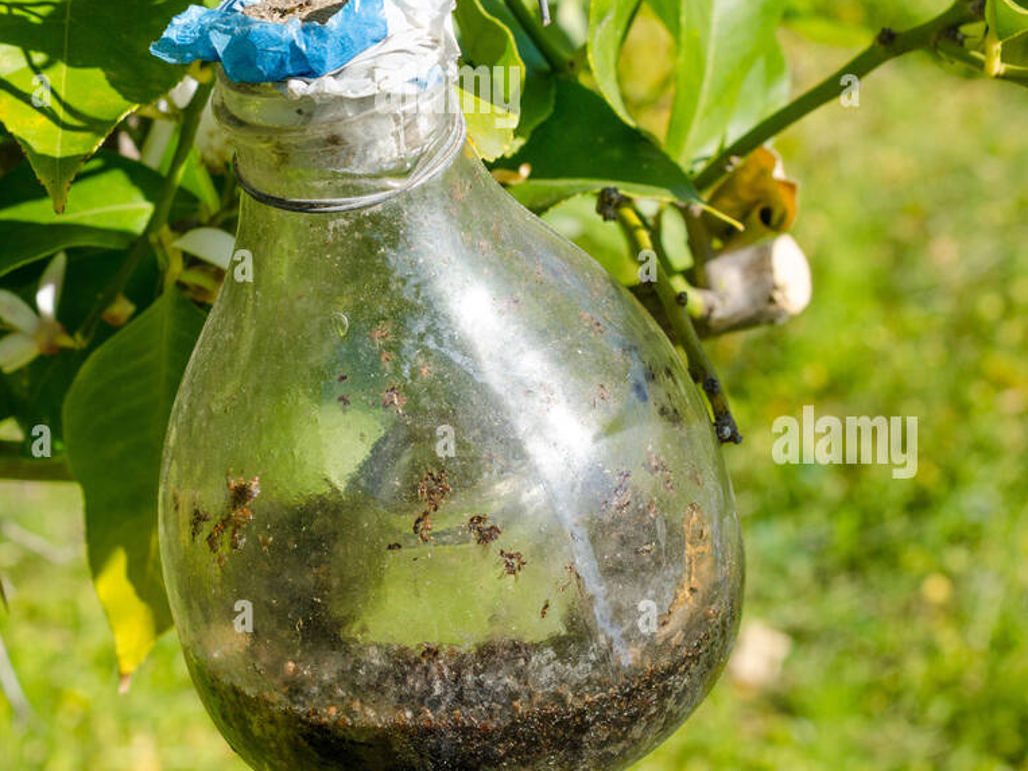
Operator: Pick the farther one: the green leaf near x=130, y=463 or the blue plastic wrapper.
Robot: the green leaf
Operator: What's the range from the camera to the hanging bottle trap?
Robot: 14.9 inches
